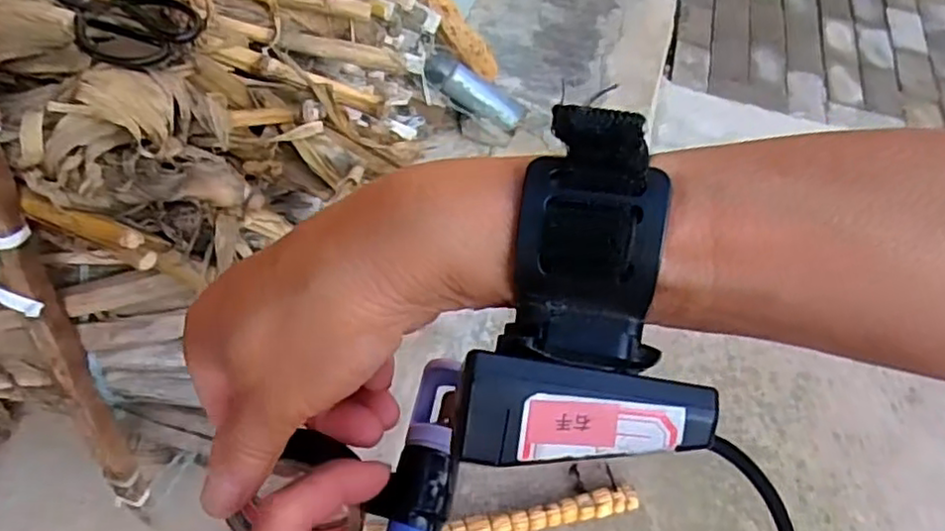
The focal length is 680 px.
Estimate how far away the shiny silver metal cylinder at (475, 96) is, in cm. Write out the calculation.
Opposite edges: (425, 61), (518, 124)
True span ≈ 28.2 cm
Apparent span = √((518 − 425)² + (124 − 61)²) = 112 px
Distance = focal length × true span / apparent span = 680 × 28.2 / 112 = 171.2 cm
